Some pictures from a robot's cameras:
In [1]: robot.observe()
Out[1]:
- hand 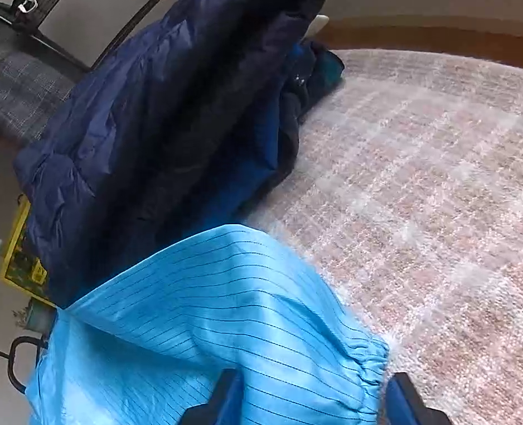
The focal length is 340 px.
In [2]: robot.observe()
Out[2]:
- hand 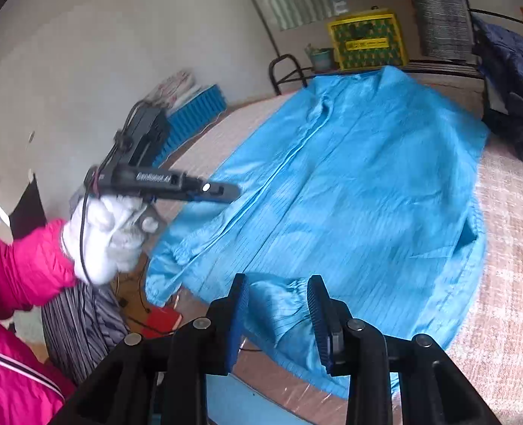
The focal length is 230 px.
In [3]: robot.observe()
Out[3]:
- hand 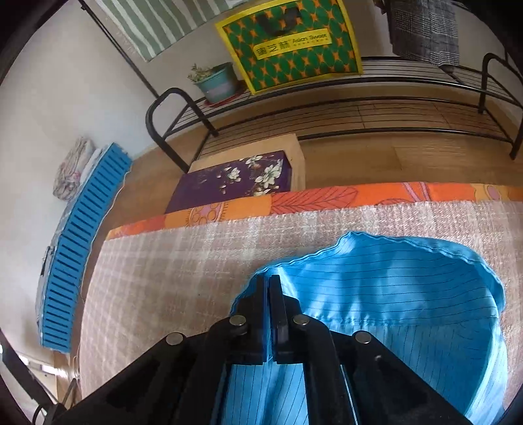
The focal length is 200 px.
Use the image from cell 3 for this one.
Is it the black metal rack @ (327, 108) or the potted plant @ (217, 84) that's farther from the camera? black metal rack
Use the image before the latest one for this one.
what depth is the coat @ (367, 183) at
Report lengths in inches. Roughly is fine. 10
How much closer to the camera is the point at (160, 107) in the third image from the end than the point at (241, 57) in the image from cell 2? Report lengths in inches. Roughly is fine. 61
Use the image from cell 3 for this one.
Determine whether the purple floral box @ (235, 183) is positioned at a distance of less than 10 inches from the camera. no
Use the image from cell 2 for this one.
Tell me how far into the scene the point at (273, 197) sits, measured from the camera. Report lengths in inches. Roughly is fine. 13
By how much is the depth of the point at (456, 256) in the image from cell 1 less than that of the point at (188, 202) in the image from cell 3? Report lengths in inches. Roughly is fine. 13
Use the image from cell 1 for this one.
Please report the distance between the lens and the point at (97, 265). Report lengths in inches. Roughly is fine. 9
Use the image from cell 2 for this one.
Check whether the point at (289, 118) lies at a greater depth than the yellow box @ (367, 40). no
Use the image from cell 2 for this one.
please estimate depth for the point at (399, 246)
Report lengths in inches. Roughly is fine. 7
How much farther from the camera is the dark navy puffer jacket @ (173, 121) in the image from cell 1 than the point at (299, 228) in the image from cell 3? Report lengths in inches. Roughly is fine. 2
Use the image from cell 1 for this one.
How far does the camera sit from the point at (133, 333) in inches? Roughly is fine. 7
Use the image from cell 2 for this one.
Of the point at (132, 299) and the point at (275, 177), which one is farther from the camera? point at (132, 299)
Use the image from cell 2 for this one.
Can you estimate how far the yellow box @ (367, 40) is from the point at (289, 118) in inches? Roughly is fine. 29
